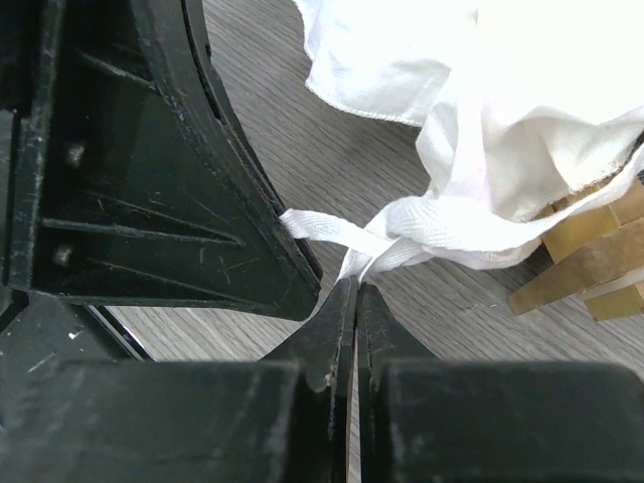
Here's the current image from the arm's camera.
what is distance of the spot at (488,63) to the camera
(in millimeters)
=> The estimated depth of the spot at (488,63) from the camera is 85 millimeters.
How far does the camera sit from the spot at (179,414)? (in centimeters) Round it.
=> Along the camera's viewing axis, the spot at (179,414) is 3 centimeters out.
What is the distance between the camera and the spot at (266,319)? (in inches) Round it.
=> Seen from the camera, the spot at (266,319) lies at a depth of 8 inches.
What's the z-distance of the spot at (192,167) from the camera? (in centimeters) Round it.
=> The spot at (192,167) lies at roughly 11 centimeters from the camera.
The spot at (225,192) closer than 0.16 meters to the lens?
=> yes
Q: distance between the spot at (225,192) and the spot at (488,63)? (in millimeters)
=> A straight line from the spot at (225,192) to the spot at (488,63) would be 72 millimeters long.
